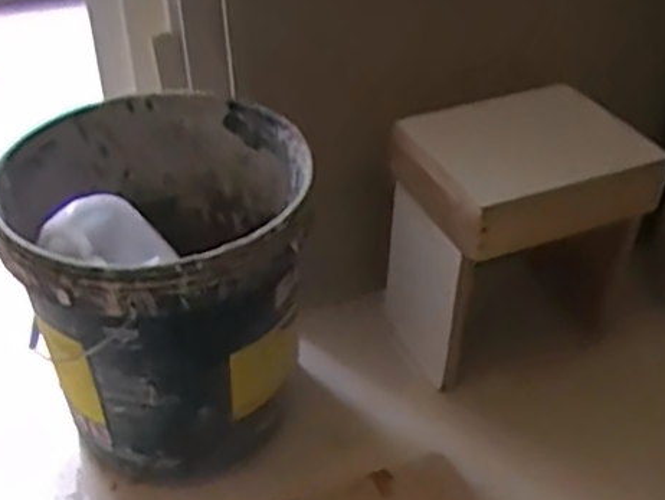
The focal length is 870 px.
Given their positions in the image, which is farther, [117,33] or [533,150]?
[117,33]

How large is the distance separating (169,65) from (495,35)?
1.364 ft

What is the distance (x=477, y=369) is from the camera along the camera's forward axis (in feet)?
3.52

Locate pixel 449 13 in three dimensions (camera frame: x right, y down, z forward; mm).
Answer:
(130, -261, 973)

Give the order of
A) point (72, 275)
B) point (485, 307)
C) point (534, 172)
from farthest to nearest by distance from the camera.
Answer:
point (485, 307) > point (534, 172) > point (72, 275)

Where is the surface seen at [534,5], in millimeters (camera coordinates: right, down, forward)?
(236, -285, 1027)

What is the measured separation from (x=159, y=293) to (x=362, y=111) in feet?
1.21

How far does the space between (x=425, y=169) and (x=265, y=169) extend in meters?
0.18

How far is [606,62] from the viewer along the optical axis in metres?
1.13

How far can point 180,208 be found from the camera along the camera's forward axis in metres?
1.10

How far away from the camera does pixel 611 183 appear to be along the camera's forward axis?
94.4cm

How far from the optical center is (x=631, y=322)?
1.18 m

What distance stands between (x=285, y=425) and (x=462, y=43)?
18.87 inches

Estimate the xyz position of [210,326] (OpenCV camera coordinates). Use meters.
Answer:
(-0.109, 0.068, 0.780)

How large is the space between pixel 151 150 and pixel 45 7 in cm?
144.6

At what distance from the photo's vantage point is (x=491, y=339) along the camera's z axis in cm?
107.7

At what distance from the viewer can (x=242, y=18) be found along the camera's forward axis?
1019 millimetres

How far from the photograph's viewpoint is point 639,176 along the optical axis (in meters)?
0.96

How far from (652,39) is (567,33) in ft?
0.42

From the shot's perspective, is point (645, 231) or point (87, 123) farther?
point (645, 231)

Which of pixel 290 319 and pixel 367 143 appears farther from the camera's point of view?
pixel 367 143

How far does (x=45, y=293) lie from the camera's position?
764mm

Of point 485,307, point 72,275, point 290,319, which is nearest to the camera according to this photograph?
point 72,275
